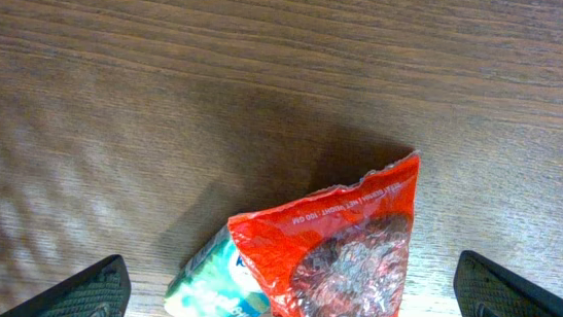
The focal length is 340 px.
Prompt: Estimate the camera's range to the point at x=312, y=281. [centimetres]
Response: It's roughly 16.0 centimetres from the lens.

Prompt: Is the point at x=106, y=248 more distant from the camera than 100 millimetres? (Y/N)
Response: Y

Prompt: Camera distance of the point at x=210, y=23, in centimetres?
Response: Close to 16.9 centimetres.

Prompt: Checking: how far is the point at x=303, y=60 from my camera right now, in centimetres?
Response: Roughly 17.3 centimetres.

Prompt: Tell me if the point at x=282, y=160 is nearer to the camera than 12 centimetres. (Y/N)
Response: N

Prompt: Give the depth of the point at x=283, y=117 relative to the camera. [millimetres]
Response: 185 millimetres from the camera.

